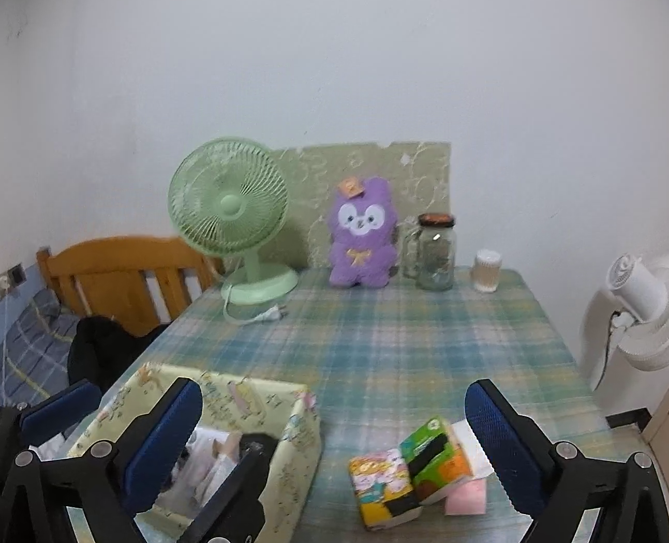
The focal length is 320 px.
Prompt: Which is closer: the point at [443, 119], the cartoon tissue pack at [382, 483]?
Response: Comparing the point at [443, 119] and the cartoon tissue pack at [382, 483], the smaller distance from the camera belongs to the cartoon tissue pack at [382, 483].

Prompt: Which is closer: the point at [235, 418], the box at [294, 457]?
Response: Comparing the point at [235, 418] and the box at [294, 457], the smaller distance from the camera belongs to the box at [294, 457].

Prompt: Which is closer: the point at [529, 313], the green pack at [438, 457]?
Response: Comparing the point at [529, 313] and the green pack at [438, 457], the smaller distance from the camera belongs to the green pack at [438, 457].

Prompt: Which is closer: the point at [507, 45], the point at [116, 259]?
Response: Comparing the point at [507, 45] and the point at [116, 259], the smaller distance from the camera belongs to the point at [507, 45].

Prompt: Which is closer: the point at [305, 216], the point at [435, 397]?
Response: Comparing the point at [305, 216] and the point at [435, 397], the smaller distance from the camera belongs to the point at [435, 397].

Prompt: how far between the box at [294, 457] and the green pack at [438, 457]
Response: The actual distance between the box at [294, 457] and the green pack at [438, 457] is close to 125mm.

